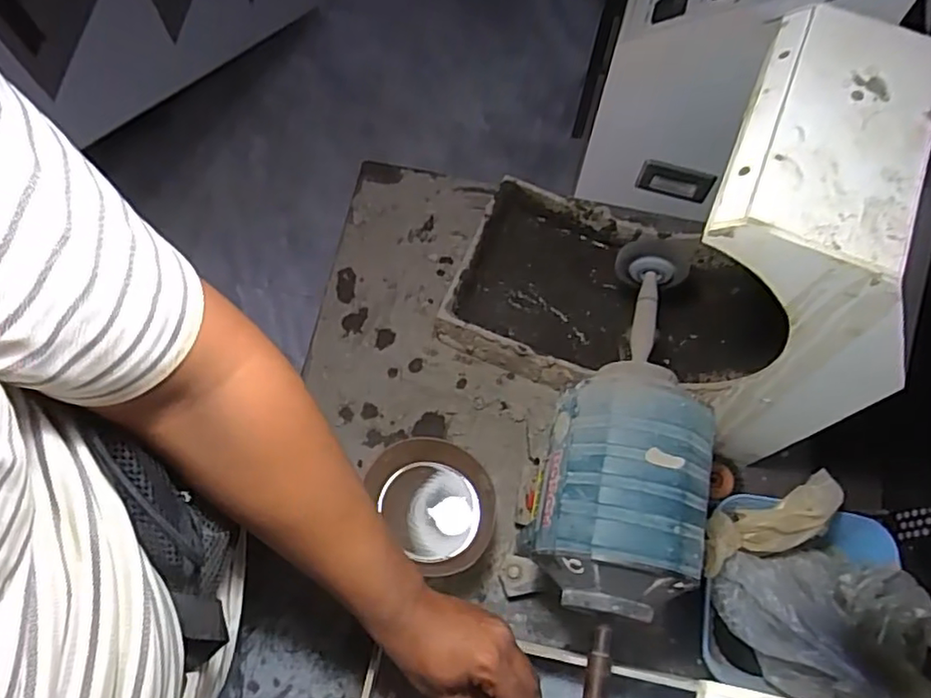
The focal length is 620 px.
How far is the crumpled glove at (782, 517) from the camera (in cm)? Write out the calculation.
Edge pixels: (705, 548), (843, 496)
Actual size ≈ 14.0 cm
Size in the image = √((843 − 705)² + (548 − 496)²) = 147 px
Distance from the camera = focal length × actual size ÷ size in the image = 620 × 14.0 ÷ 147 = 59.0 cm
